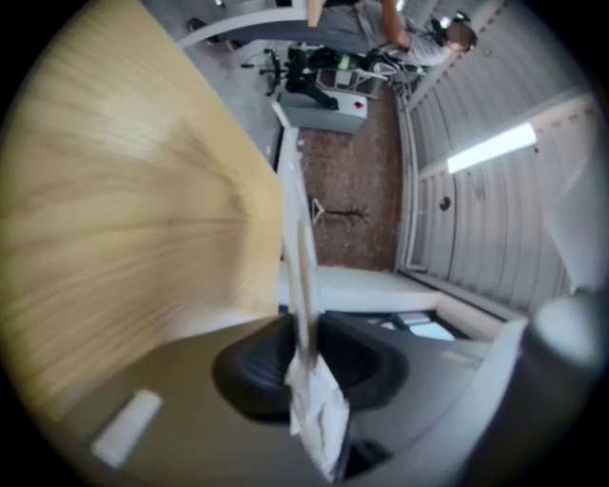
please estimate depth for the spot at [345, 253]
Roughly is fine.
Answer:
Depth: 260 centimeters.
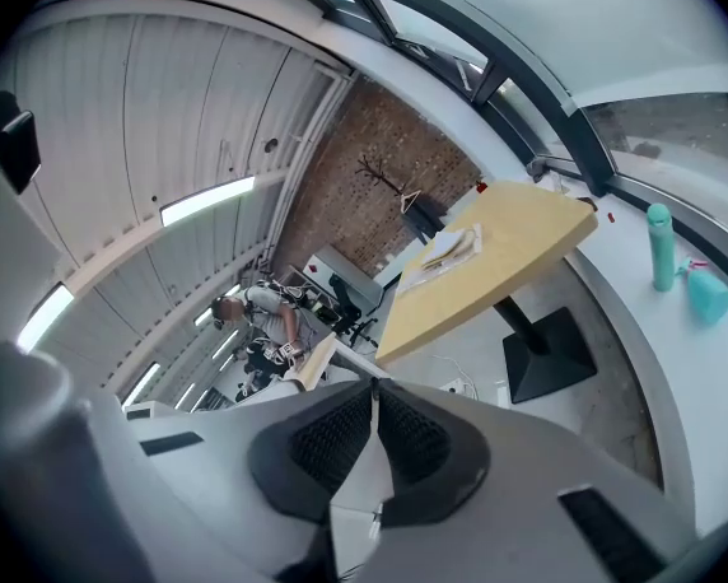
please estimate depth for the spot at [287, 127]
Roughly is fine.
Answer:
Depth: 220 centimeters.
